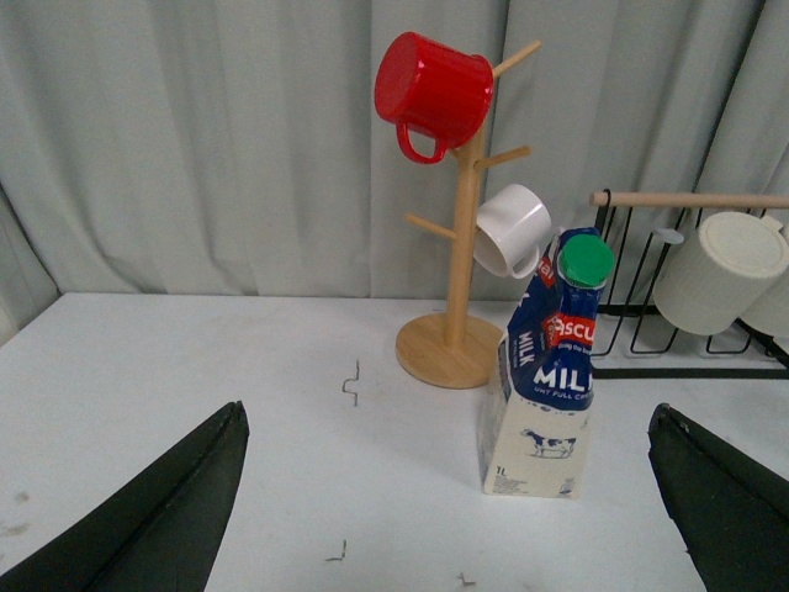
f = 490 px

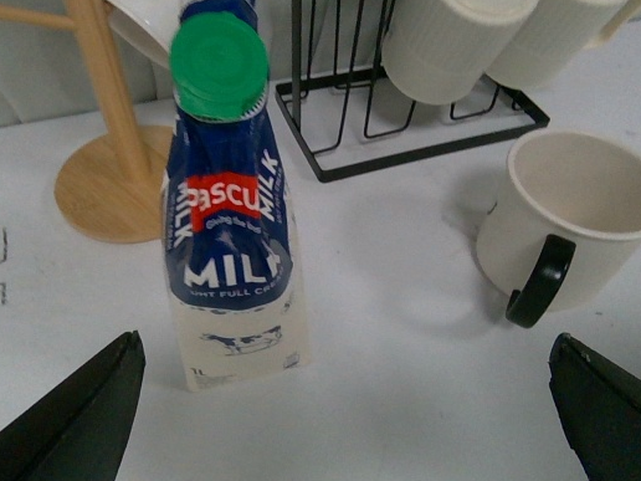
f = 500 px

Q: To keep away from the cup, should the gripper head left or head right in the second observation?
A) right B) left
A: B
